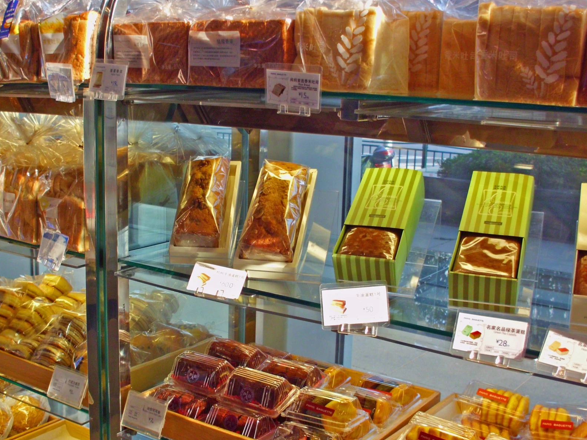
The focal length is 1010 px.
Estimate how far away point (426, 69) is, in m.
1.329
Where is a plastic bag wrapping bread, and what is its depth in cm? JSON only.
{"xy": [350, 26], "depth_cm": 132.9}
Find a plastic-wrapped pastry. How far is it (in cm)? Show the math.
Pixel: (274, 212)
Endpoints: (260, 260), (289, 162)
Apparent span = √((289 - 260)² + (260 - 162)²) = 102 px
Physical span ≈ 16.4 cm
Distance = focal length · physical span / apparent span = 1010 · 16.4 / 102 = 162.4 cm
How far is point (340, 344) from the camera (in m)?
2.090
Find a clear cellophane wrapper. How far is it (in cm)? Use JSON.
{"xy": [532, 24], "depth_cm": 121.0}
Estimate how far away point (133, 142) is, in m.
1.657
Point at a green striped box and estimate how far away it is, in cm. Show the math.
Pixel: (493, 219)
Endpoints: (478, 307), (505, 173)
Apparent span = √((505 - 478)² + (307 - 173)²) = 137 px
Physical span ≈ 19.6 cm
Distance = focal length · physical span / apparent span = 1010 · 19.6 / 137 = 144.5 cm
